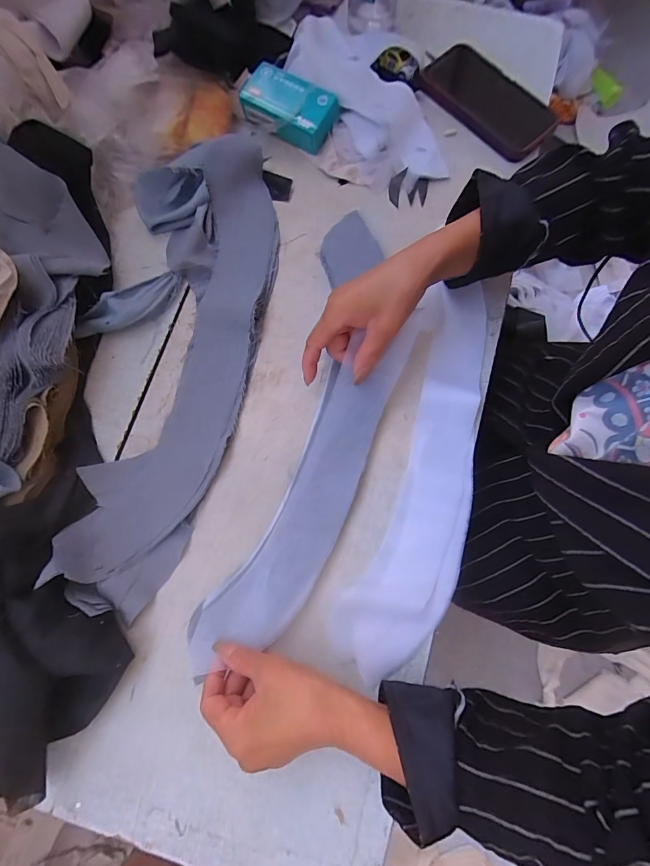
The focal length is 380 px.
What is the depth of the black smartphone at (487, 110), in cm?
46.4
